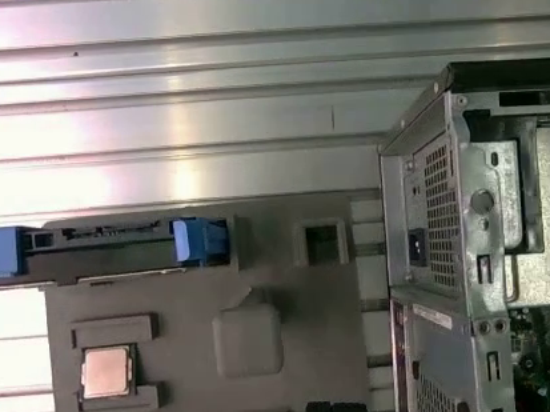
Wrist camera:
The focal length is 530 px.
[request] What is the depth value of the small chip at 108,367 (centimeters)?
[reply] 35.5cm.
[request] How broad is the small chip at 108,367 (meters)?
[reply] 0.034m.
